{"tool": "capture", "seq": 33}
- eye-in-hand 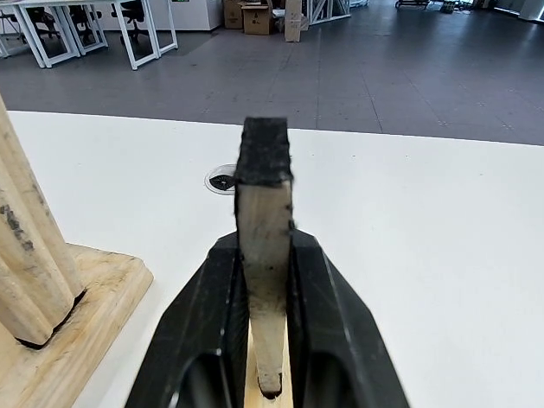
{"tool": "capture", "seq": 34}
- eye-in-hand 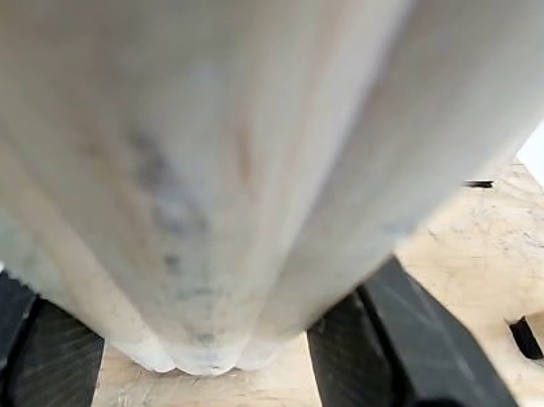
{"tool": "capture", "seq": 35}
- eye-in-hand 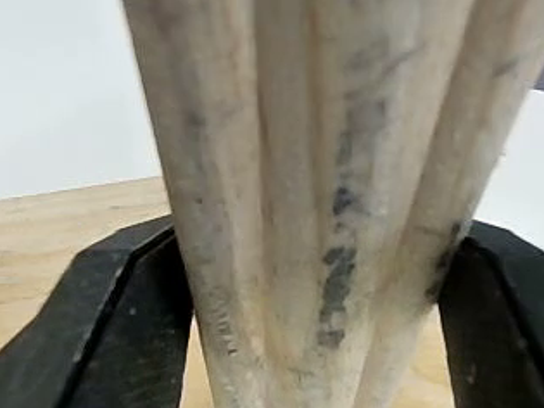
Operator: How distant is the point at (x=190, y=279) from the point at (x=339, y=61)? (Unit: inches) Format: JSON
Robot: {"value_in": 1.6}
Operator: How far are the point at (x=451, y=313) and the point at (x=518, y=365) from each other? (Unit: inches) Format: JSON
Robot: {"value_in": 0.9}
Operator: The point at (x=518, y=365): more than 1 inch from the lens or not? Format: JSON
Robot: {"value": true}
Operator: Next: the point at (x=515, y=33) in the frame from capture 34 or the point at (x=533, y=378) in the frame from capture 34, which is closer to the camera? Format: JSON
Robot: {"value": "point at (x=515, y=33) in the frame from capture 34"}
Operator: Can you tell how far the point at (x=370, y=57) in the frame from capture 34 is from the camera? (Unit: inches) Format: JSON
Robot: {"value_in": 1.5}
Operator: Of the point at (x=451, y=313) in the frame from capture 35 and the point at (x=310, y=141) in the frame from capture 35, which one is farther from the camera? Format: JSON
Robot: {"value": "point at (x=451, y=313) in the frame from capture 35"}
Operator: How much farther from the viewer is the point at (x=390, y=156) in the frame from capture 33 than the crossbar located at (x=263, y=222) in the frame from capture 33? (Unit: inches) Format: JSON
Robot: {"value_in": 10.0}
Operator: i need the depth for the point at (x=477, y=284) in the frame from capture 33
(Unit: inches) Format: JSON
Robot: {"value_in": 7.4}
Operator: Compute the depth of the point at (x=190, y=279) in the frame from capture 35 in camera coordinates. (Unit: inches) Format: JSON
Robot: {"value_in": 3.1}
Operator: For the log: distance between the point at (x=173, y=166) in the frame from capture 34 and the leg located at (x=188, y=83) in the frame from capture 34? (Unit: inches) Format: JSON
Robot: {"value_in": 0.4}
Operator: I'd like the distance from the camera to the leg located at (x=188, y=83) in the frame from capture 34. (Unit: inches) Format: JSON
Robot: {"value_in": 1.4}
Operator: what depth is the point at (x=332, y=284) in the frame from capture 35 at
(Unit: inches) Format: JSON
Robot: {"value_in": 2.9}
